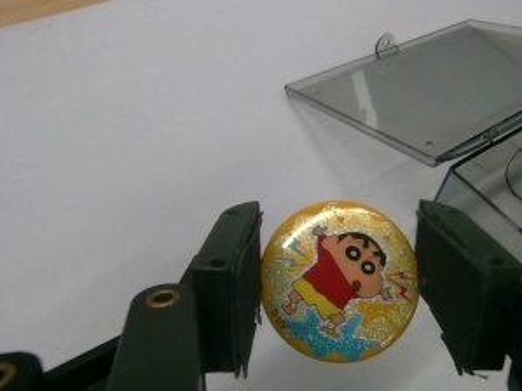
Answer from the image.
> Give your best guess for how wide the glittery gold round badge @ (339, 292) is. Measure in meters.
0.038 m
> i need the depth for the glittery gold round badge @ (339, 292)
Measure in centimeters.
9.1 cm
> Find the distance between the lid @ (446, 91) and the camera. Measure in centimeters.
25.8 cm
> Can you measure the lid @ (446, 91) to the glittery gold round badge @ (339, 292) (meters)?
0.215 m
